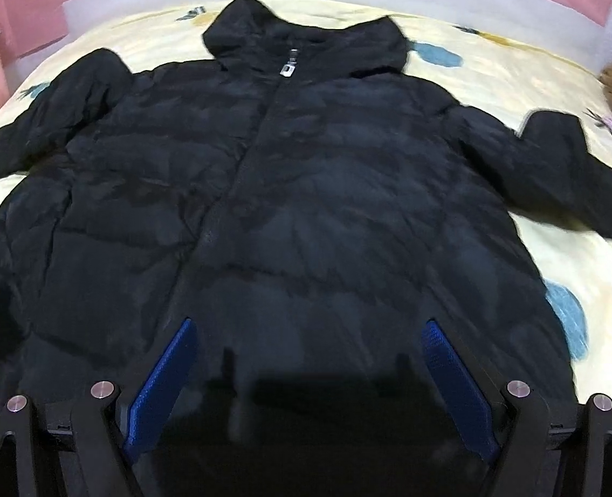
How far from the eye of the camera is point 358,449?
0.139 m

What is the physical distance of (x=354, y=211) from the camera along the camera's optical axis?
23.4 cm

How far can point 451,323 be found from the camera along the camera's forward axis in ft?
0.602

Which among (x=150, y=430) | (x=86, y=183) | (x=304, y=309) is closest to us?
(x=150, y=430)

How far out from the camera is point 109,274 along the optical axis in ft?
0.624

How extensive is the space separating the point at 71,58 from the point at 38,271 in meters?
0.707

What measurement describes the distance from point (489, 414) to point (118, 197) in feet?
0.886

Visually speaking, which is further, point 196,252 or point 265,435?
point 196,252

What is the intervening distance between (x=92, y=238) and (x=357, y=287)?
0.190 m

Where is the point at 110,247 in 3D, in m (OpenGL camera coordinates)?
(-0.136, 0.000, -0.204)

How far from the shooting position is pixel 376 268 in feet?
0.675

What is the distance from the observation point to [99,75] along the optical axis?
322mm

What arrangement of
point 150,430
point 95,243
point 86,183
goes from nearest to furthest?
point 150,430
point 95,243
point 86,183

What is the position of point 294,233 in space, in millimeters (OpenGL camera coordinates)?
(-7, 10, -218)

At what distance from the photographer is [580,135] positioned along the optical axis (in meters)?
0.271

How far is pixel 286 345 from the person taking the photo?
0.170 meters

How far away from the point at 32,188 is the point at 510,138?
1.644 feet

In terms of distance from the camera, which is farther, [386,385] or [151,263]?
[151,263]

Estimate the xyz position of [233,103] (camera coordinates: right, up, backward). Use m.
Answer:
(-0.081, 0.161, -0.340)

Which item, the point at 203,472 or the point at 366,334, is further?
the point at 366,334

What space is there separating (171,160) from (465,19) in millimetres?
850

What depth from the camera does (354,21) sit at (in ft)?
2.139

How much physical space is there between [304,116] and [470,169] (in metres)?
0.176
